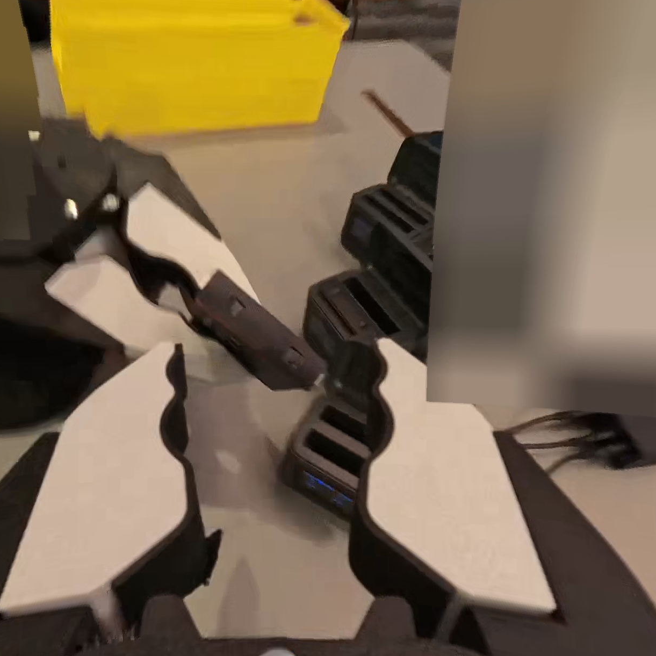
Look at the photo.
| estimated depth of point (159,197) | 19cm |
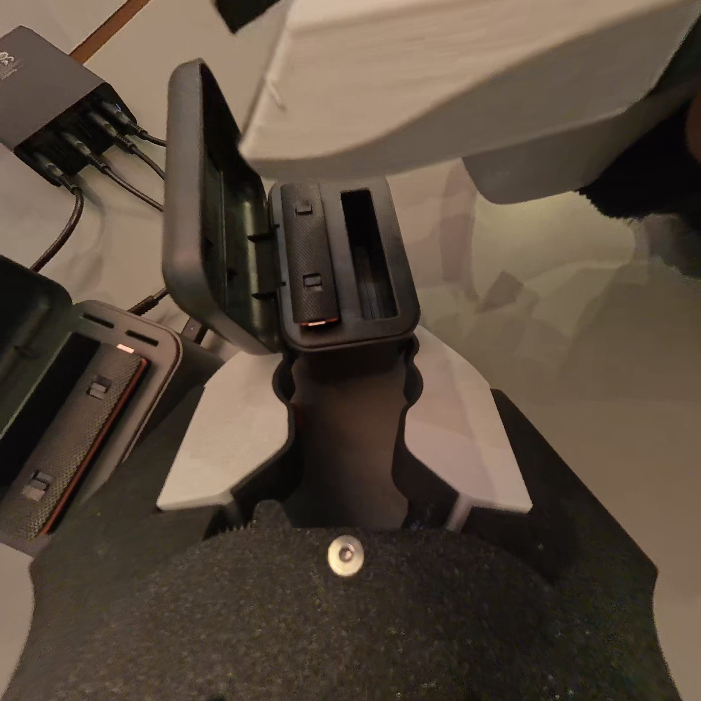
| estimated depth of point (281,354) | 11cm |
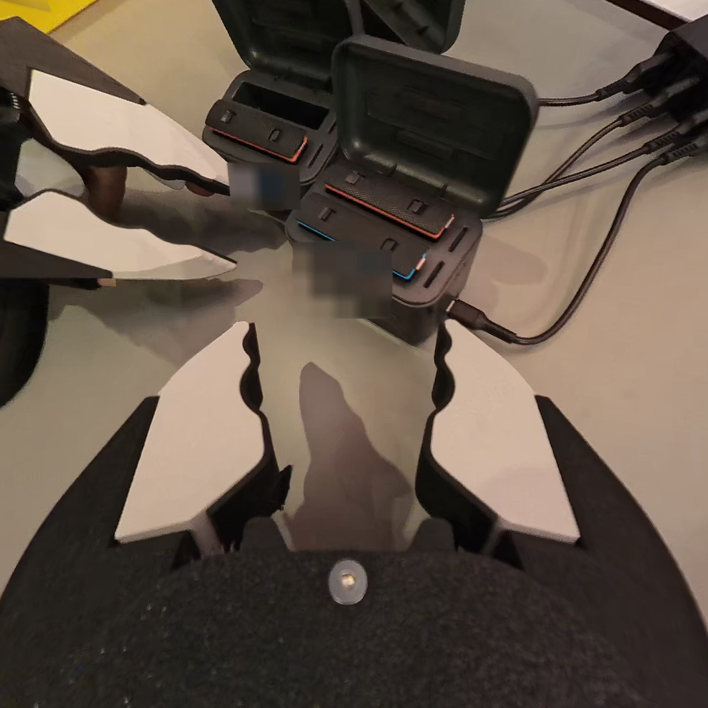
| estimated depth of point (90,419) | 19cm |
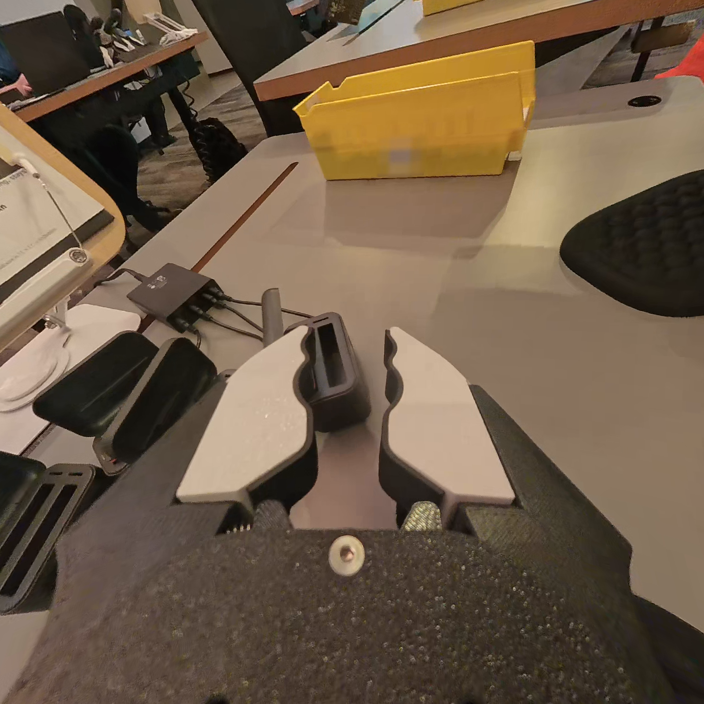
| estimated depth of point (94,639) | 4cm |
